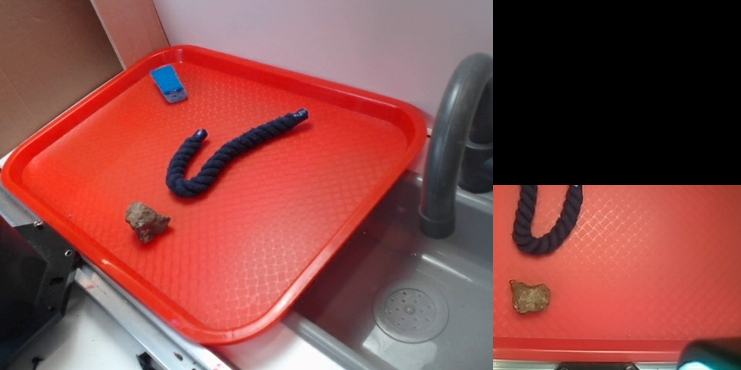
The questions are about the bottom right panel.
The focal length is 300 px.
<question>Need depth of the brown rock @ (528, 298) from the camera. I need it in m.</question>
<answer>approximately 0.266m</answer>
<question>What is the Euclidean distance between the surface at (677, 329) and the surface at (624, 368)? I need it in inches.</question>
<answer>approximately 2.6in</answer>
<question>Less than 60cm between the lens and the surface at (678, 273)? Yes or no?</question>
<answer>yes</answer>
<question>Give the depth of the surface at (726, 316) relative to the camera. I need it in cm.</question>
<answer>approximately 30.9cm</answer>
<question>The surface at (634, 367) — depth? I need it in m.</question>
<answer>approximately 0.273m</answer>
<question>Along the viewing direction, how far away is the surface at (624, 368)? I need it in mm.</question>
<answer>approximately 271mm</answer>
